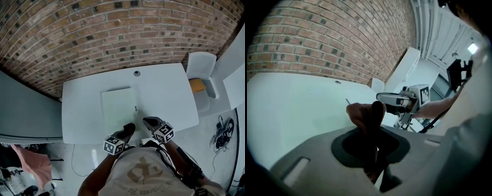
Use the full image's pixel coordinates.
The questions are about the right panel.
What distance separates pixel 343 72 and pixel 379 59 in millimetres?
528

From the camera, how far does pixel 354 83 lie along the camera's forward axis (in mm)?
671

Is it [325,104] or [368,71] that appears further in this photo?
[368,71]

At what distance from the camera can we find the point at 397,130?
0.231 feet

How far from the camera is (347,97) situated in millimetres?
380

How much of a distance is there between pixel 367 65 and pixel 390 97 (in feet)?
2.137

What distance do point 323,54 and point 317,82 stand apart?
0.751 feet

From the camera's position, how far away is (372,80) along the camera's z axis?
0.869m

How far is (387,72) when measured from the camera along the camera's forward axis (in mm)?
1115

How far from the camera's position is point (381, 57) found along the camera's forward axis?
734mm

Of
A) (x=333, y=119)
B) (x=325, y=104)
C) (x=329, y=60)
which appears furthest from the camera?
(x=329, y=60)

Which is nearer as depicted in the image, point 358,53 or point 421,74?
point 358,53

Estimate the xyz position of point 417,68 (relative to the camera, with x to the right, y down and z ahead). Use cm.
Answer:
(190.6, -110.0, 174.9)

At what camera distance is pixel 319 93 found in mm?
265

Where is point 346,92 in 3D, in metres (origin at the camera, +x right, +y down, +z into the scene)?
(-0.177, -0.034, 0.422)

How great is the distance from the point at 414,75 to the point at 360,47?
2344mm

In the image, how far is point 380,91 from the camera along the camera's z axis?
111.4cm

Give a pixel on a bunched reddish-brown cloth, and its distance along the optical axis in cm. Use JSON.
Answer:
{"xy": [358, 114], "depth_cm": 9.3}
